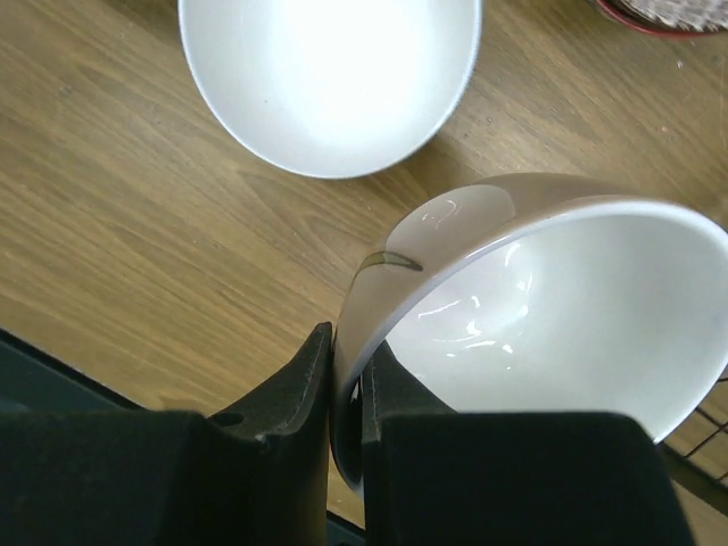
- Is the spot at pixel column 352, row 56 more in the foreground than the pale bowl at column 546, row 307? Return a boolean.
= false
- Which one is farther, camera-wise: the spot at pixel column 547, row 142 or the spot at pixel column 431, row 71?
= spot at pixel column 547, row 142
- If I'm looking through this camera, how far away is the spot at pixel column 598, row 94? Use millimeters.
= 241
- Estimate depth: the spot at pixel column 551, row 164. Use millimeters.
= 255
